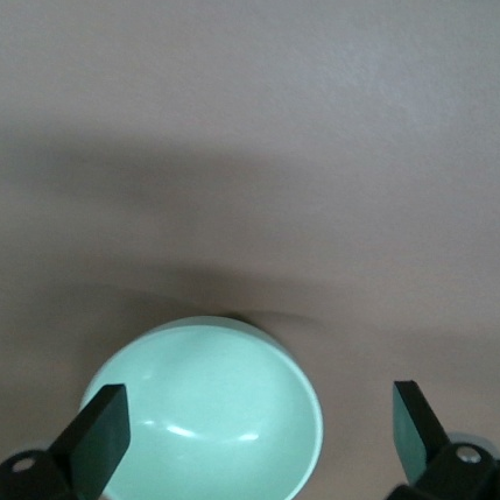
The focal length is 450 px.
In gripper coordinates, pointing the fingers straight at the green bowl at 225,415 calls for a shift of 3 cm left and 8 cm down.
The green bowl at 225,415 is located 14 cm from the end effector's fingertips.
